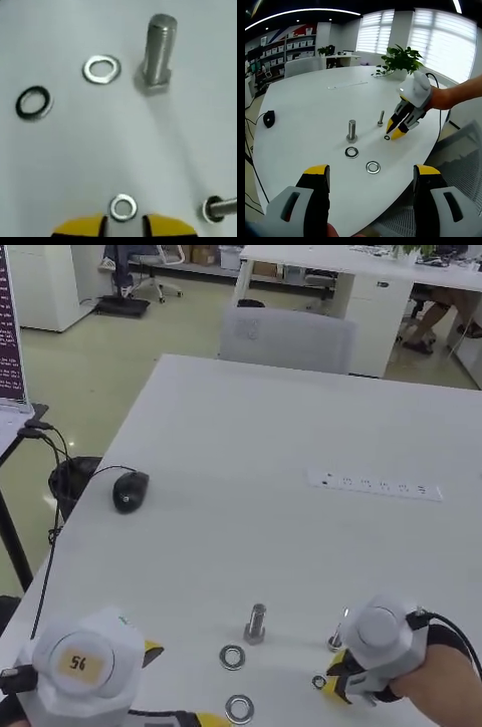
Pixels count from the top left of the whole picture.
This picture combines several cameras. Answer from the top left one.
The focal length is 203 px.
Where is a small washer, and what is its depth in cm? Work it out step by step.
Pixel: (123, 206)
Endpoints: (109, 208), (137, 208)
Size in the image = 137 − 109 = 28 px
True size ≈ 1.9 cm
Depth = focal length × true size ÷ size in the image = 203 × 1.9 ÷ 28 = 13.8 cm
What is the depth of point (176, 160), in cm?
14.4
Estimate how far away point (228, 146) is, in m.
0.147
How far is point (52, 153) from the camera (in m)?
0.148
